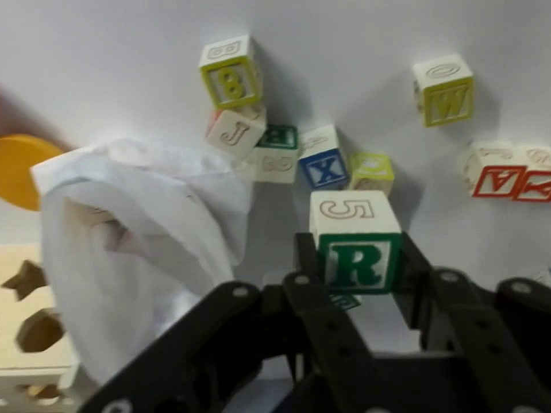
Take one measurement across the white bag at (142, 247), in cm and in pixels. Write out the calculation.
Real span ≈ 14.2 cm
Endpoints: (48, 281), (249, 209)
Apparent span = √((249 - 48)² + (281 - 209)²) = 214 px
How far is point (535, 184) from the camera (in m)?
0.301
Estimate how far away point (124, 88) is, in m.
0.285
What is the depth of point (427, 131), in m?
0.306
